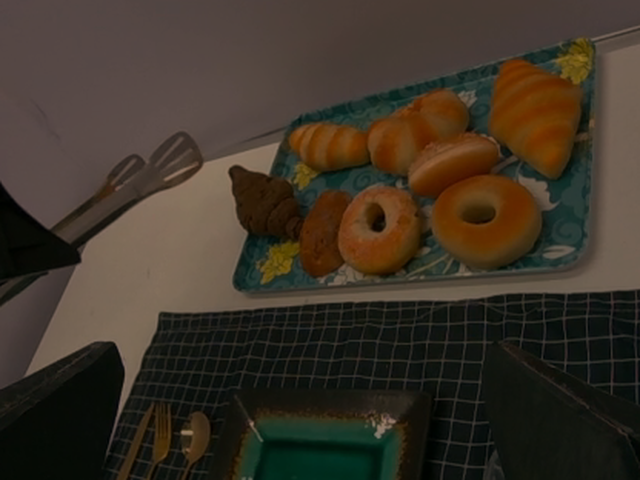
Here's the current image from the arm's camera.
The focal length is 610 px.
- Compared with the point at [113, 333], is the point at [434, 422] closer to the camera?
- Yes.
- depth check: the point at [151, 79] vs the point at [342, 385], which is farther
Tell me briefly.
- The point at [151, 79], it's more distant.
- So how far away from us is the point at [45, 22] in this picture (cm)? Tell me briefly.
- Close to 78.4 centimeters.
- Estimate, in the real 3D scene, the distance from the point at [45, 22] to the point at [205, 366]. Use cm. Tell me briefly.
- Somewhere around 49.9 centimeters.
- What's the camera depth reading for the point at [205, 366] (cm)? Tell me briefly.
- The point at [205, 366] sits about 64.8 centimeters away.
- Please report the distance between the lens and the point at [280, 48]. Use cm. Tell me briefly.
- The camera is 73.5 centimeters from the point at [280, 48].
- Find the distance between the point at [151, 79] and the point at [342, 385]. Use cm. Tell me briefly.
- 51.7 centimeters or so.
